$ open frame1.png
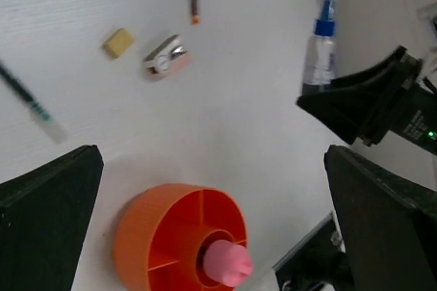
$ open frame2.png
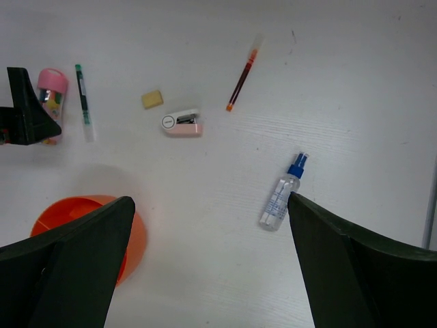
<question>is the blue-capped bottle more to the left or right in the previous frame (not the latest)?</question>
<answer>right</answer>
